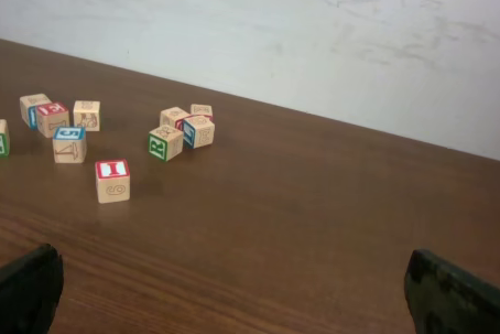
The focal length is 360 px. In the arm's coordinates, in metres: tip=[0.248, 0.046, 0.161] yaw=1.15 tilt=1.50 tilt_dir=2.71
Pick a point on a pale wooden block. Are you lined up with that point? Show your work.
Pale wooden block: at (111, 169)
Going straight down, the gripper lands: below the image
Offset right in the image ~ -0.100 m
Offset up in the image ~ 0.223 m
Image right, in the arm's axes = (cos(yaw), sin(yaw)) = (cos(1.15), sin(1.15)) = (0.408, 0.913)
Image up, in the arm's axes = (-sin(yaw), cos(yaw)) = (-0.913, 0.408)
Move = offset right * image right + offset up * image up = -0.100 * (0.408, 0.913) + 0.223 * (-0.913, 0.408) = (-0.244, 0.000) m
Target = tip + move = (0.248, 0.046) + (-0.244, 0.000) = (0.004, 0.046) m
Length of the move = sqrt((-0.244)**2 + 0.000**2) = 0.244 m
Lined up (within 0.02 m)? 0.244 >= 0.02, so no
